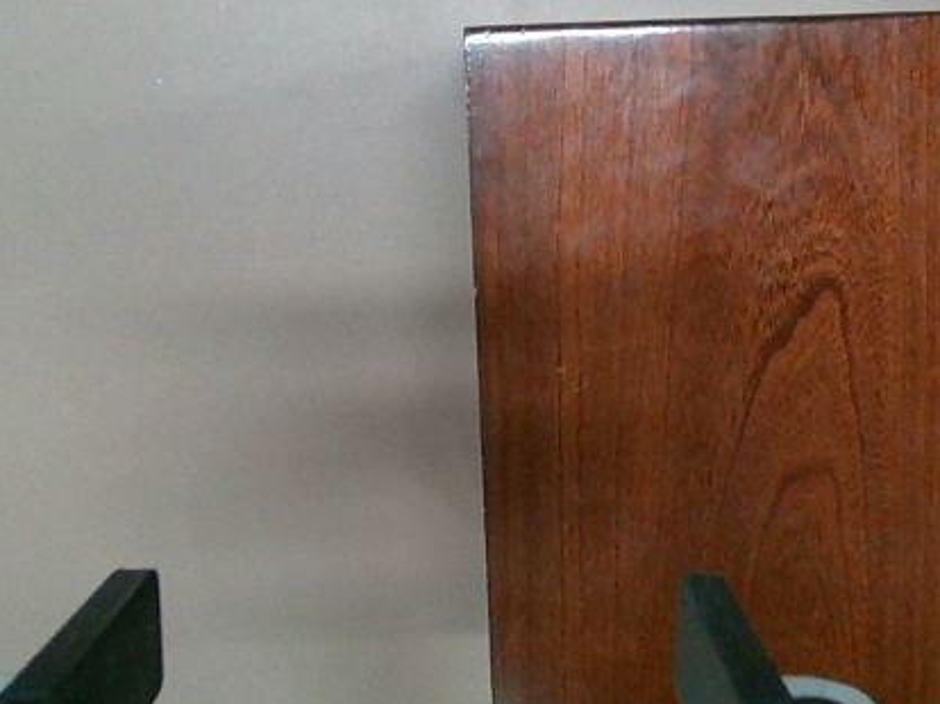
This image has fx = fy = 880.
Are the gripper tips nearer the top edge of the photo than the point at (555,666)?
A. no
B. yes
B

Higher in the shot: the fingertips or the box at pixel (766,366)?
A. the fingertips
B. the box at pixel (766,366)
B

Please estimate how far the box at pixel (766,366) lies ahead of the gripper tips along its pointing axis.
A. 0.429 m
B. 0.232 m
B

